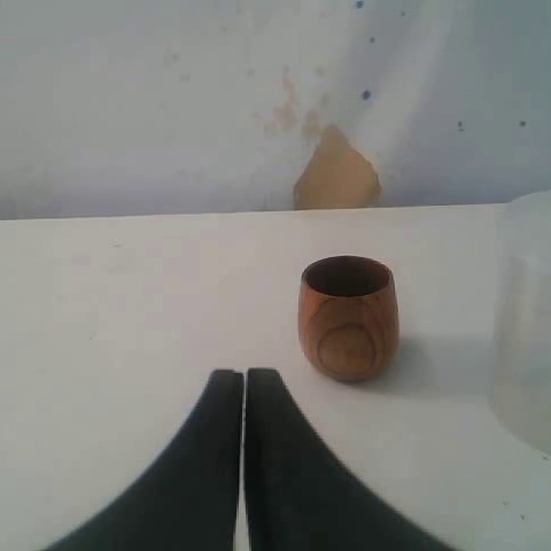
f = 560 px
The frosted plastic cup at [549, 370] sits 0.413 m from the camera.
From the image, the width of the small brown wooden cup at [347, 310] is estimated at 0.070 m.
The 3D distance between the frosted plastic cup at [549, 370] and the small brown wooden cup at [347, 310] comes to 0.159 m.
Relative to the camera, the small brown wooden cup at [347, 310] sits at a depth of 0.387 m.
